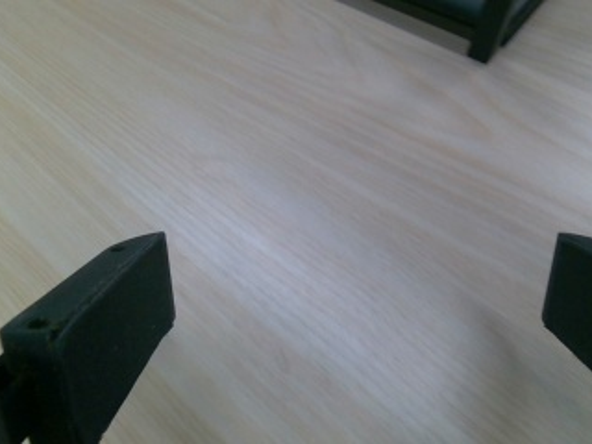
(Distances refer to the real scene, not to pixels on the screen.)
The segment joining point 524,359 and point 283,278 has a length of 3 inches.
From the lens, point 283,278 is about 6 inches away.
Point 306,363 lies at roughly 5 inches from the camera.
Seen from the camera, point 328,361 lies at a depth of 5 inches.
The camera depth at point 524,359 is 5 inches.
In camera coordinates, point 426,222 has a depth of 6 inches.
